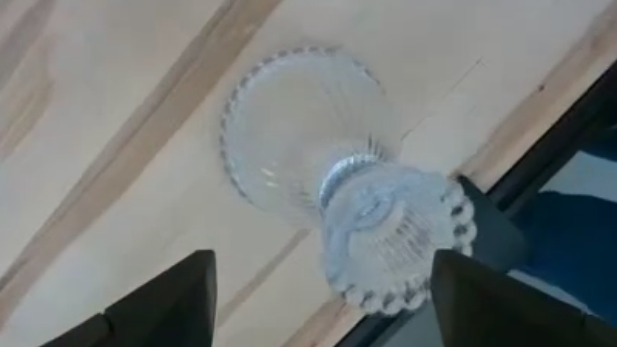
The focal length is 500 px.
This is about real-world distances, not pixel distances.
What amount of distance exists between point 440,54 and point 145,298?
16.4 centimetres

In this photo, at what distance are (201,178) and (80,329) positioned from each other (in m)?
0.135

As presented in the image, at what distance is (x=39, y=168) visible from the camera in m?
0.181

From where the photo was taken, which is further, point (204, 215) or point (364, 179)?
point (204, 215)

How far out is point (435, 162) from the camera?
227 millimetres

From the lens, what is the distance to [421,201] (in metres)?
0.128

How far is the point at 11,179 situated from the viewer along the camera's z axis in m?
0.180

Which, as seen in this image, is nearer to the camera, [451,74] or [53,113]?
[53,113]

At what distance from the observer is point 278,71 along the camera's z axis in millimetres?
191

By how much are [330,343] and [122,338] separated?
0.648ft

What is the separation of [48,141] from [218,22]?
7.6cm

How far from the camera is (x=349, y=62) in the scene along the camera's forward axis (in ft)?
0.646

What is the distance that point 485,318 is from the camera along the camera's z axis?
8.5 cm

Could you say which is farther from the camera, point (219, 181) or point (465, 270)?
point (219, 181)

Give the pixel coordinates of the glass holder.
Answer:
(349,201)

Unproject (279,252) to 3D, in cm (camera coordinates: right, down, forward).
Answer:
(-1.3, 3.5, 22.3)

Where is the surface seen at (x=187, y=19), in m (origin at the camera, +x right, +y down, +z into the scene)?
(-0.043, -0.054, 0.175)

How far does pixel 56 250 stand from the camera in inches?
7.67
